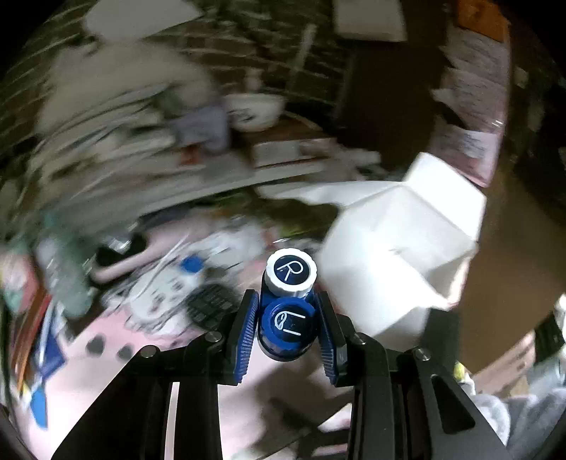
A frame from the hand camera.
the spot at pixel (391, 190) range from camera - 10.7 inches
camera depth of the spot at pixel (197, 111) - 11.4 inches
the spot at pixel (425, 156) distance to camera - 10.3 inches
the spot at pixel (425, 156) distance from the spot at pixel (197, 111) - 14.5 inches
